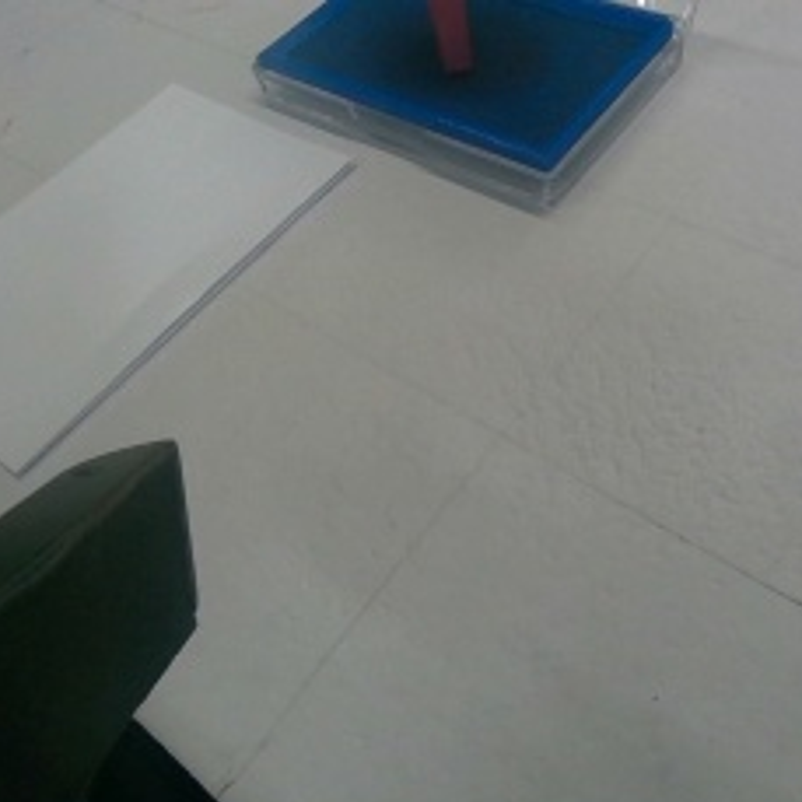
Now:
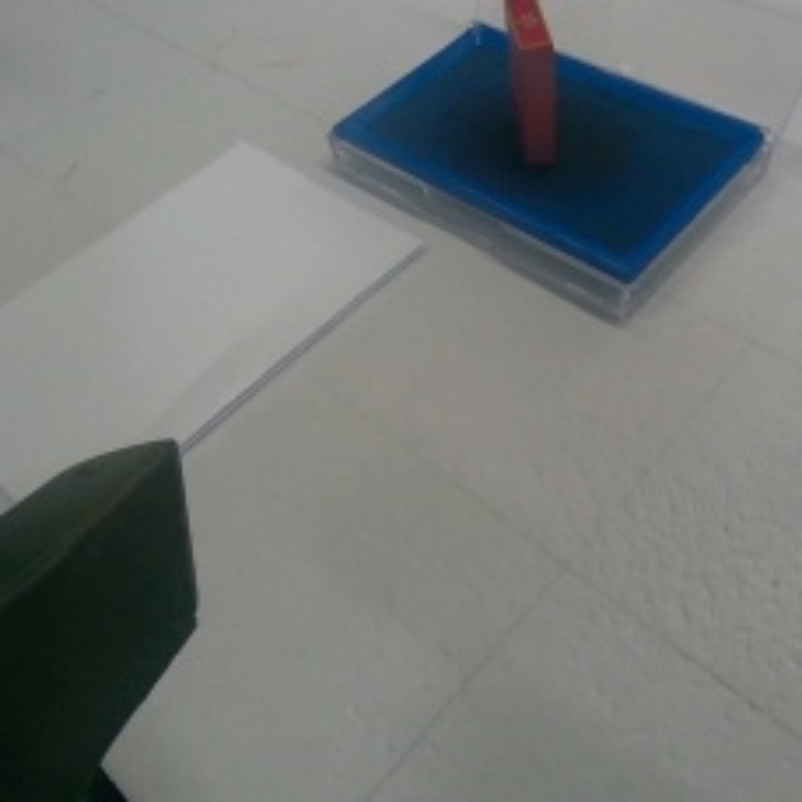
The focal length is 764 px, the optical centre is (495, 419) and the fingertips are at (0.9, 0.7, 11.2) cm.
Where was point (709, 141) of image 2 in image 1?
[619, 34]
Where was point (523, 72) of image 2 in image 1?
out of view
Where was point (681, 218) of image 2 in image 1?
[595, 108]
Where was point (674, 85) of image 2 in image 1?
out of view
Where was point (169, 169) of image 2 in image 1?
[101, 117]
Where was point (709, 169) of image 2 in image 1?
[621, 60]
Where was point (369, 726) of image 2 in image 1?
[323, 594]
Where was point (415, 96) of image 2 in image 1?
[333, 20]
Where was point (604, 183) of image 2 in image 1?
[521, 84]
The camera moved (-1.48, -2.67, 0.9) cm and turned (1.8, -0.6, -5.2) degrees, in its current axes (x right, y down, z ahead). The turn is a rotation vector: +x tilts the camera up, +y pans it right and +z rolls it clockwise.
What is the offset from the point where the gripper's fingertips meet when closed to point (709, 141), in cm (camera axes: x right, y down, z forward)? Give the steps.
In image 1: (619, 34)
Lens distortion: small
Without the rotation = (619, 34) rotated by (-1.8, 0.6, 5.2) degrees = (658, 76)
Parallax in y = 76 - 141 = -65 px
Pixels from centre = 76 - 419 = -343 px
Depth = (focal length × move down - pixels from centre × move ahead) / parallax = (764 × (-2.67) - (-343) × 0.9) / (-65) = (-2039.88 - (-308.7)) / (-65) = -1731.18 / (-65) = 26.6 cm
Right of the camera = (x - centre x) × depth / focal length = (709 - 495) × 26.6 / 764 = 7.5 cm
Down from the camera = (y - centre y) × depth / focal length = (141 - 419) × 26.6 / 764 = -9.7 cm
From the fingertips = (right, down, depth) - fingertips = (7.5, -9.7, 26.6) - (0.9, 0.7, 11.2) = (6.6, -10.4, 15.4) cm
Between the fingers? no
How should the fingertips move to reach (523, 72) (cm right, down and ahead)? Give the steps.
In image 1: out of view, so can't triangulate
Depth by eye ≈ 23.1 cm
Right of the camera = (x - centre x) × depth / focal length = (523 - 495) × 23.1 / 764 = 0.8 cm
Down from the camera = (y - centre y) × depth / focal length = (72 - 419) × 23.1 / 764 = -10.5 cm
From the fingertips = (right, down, depth) - fingertips = (0.8, -10.5, 23.1) - (0.9, 0.7, 11.2) = (-0.1, -11.2, 11.9) cm
Between the fingers? no
